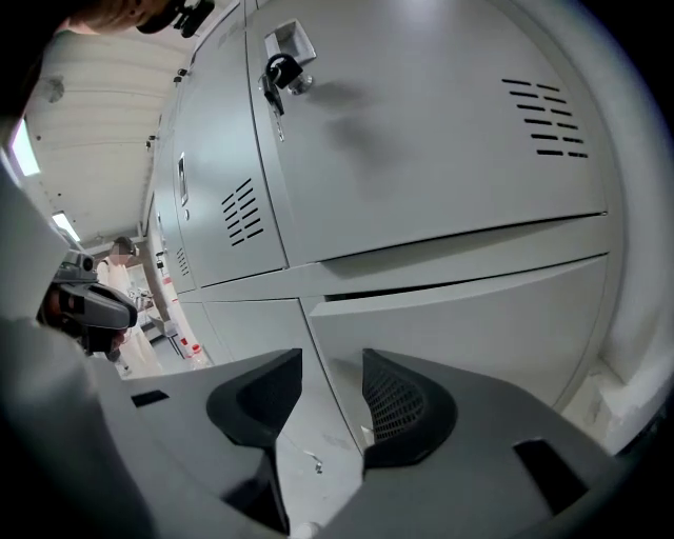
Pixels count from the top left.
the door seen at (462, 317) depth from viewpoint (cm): 7.6
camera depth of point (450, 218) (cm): 7.7
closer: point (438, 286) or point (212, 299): point (438, 286)
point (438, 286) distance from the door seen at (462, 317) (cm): 2.8
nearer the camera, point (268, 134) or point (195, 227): point (268, 134)
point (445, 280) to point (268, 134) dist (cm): 19.7
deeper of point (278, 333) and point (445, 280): point (278, 333)
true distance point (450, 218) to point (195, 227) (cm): 34.8
